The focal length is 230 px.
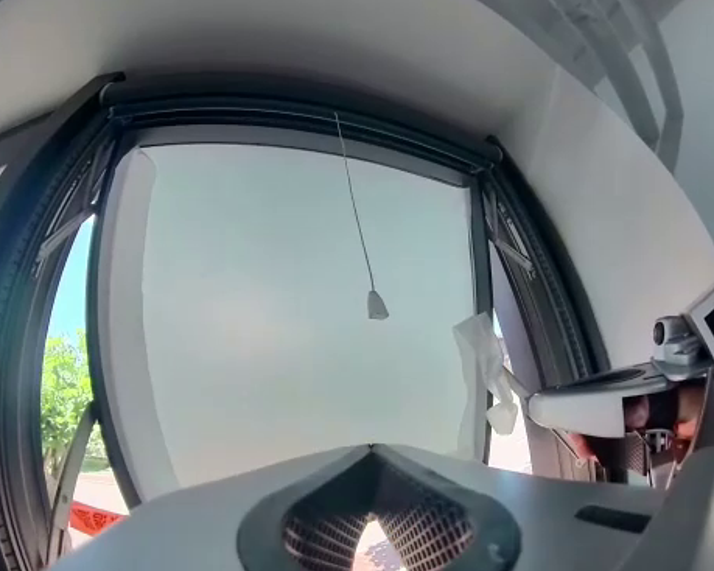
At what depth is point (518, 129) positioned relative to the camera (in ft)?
1.564

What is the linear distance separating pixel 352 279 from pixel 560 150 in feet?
1.760

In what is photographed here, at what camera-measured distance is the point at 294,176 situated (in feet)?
1.462

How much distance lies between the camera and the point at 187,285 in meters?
0.353

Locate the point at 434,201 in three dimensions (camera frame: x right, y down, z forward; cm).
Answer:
(18.7, -21.1, 55.4)

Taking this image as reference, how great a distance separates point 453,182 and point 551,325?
0.419m

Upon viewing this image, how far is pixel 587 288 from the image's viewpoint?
33.6 cm

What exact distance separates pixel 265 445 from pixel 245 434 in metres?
0.041

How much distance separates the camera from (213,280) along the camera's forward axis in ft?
1.209

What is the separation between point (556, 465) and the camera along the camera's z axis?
1.021ft

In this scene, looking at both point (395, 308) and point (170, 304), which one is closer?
point (170, 304)

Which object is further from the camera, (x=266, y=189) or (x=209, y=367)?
(x=266, y=189)

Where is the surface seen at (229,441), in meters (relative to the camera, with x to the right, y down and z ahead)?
(-0.226, 0.258, 0.324)

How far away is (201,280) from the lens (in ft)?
1.187

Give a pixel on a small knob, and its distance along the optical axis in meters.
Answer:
[375, 304], 0.455 meters

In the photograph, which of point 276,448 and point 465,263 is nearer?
point 276,448

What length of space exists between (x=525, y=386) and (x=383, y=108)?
25.57 inches

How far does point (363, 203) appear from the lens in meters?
0.486
